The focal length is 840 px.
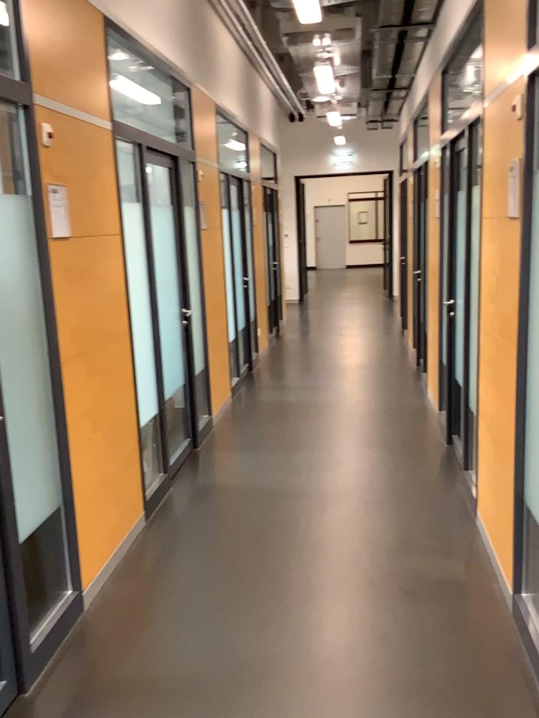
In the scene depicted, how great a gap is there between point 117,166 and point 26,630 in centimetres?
255

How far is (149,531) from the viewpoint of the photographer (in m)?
4.45

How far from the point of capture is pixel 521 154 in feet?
9.95

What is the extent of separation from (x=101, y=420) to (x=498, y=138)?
2.16 m

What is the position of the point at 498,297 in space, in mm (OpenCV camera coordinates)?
(902, -243, 3338)

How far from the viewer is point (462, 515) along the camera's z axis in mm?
4495

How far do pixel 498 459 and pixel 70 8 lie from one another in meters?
2.71

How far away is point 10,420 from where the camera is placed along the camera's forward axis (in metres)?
3.16

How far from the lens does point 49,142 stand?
3.53 meters

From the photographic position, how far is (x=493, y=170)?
130 inches

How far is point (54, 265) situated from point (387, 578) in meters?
1.99

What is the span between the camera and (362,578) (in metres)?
3.75

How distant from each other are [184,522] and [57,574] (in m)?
1.19

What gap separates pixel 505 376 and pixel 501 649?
1.03 m

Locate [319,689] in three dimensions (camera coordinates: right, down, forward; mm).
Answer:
(174, 1149, 2865)

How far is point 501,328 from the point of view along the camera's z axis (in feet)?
10.8

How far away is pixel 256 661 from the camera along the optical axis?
10.1 feet

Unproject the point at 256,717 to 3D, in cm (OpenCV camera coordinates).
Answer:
(-4, 118, 271)
